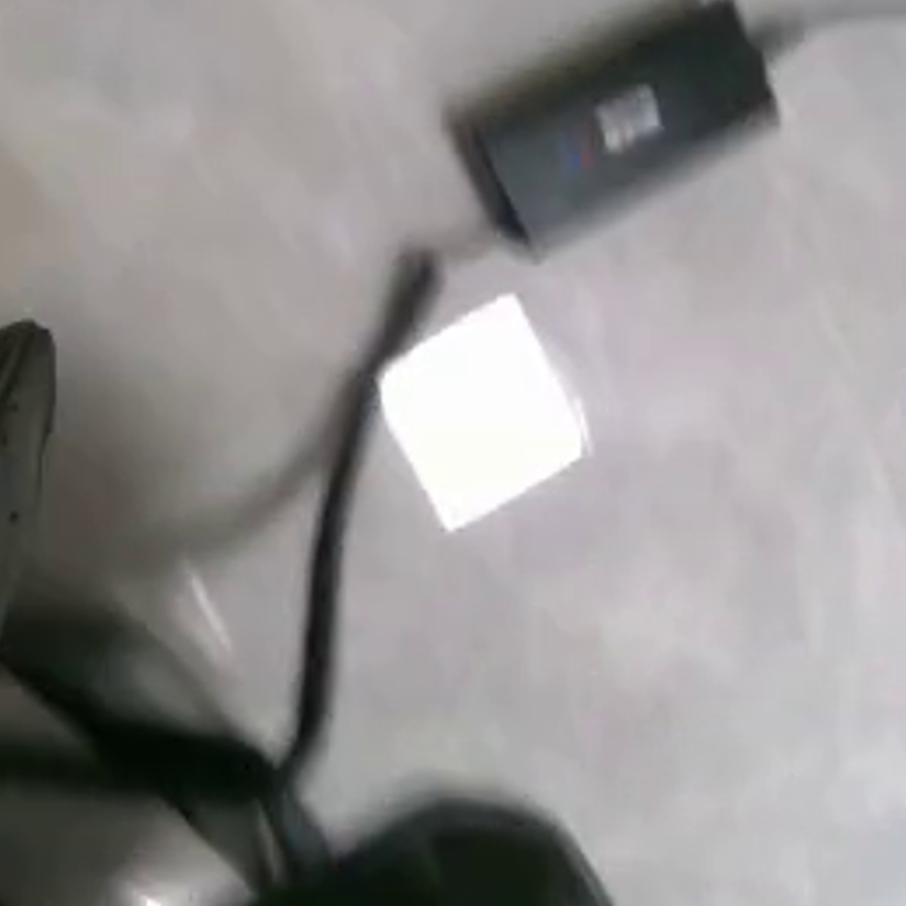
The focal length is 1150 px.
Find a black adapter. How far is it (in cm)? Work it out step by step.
Position in the image: (603, 124)
Edge pixels: (482, 192), (759, 41)
Span in pixels = sqrt((759 - 482)**2 + (192 - 41)**2) = 315 px
Real span ~ 23.0 cm
Distance = focal length * real span / span in pixels = 1150 * 23.0 / 315 = 84.0 cm
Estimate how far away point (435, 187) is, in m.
0.813
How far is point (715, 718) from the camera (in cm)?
99.0
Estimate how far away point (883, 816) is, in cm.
107.6
